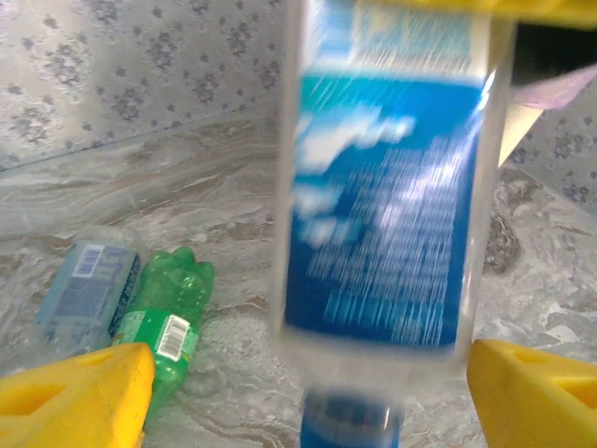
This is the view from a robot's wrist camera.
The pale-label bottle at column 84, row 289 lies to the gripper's left.
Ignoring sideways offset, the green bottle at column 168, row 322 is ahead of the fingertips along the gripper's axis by one hundred forty-five millimetres.
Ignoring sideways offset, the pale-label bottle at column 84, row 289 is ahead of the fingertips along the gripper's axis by one hundred sixty-two millimetres.
